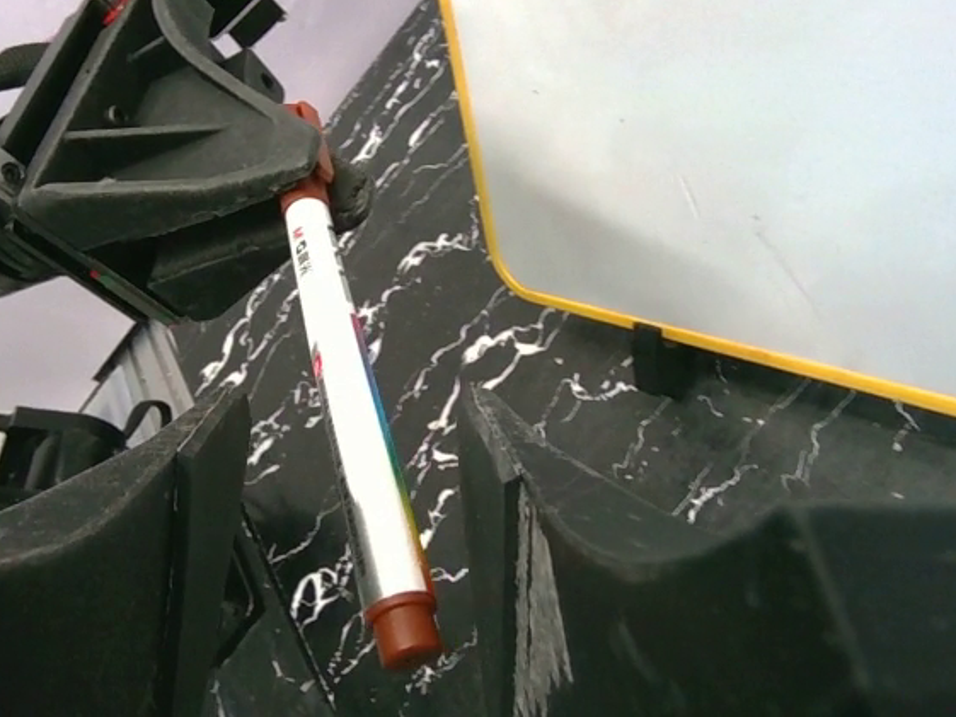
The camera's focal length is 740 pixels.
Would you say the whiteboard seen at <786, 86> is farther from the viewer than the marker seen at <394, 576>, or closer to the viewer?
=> farther
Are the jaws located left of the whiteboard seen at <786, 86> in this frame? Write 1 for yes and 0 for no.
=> 1
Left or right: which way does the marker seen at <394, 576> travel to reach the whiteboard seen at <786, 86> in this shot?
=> right
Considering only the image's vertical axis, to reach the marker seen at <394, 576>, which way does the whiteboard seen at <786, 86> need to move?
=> down
